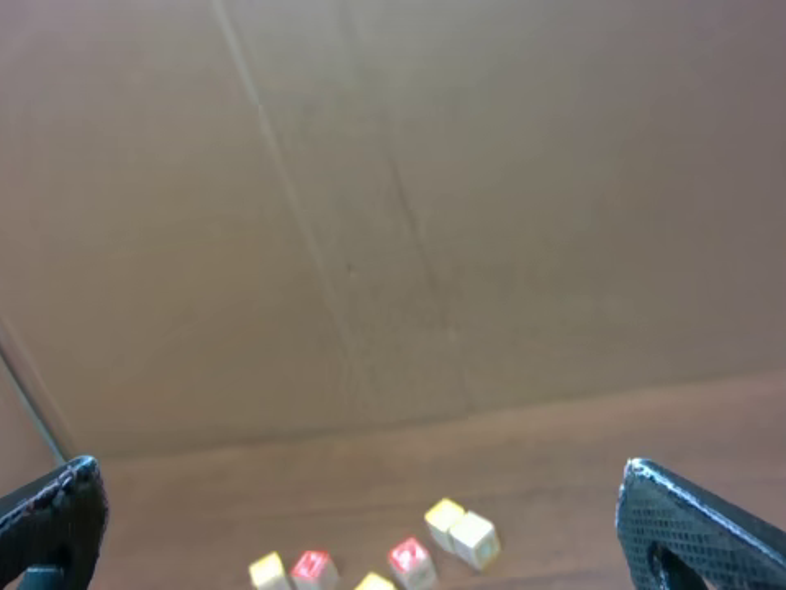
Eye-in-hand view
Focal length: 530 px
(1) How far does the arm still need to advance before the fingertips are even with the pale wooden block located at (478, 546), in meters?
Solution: Projected onto the approach axis, the distance from the fingertips to the pale wooden block located at (478, 546) comes to 0.261 meters.
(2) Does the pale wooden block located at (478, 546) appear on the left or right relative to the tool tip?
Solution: The side of the gripper that the pale wooden block located at (478, 546) is on is the right.
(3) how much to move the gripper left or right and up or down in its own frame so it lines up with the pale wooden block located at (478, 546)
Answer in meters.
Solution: The sideways and vertical offset from the gripper's axis to the pale wooden block located at (478, 546) is 0.104 meters to the right and 0.327 meters down.
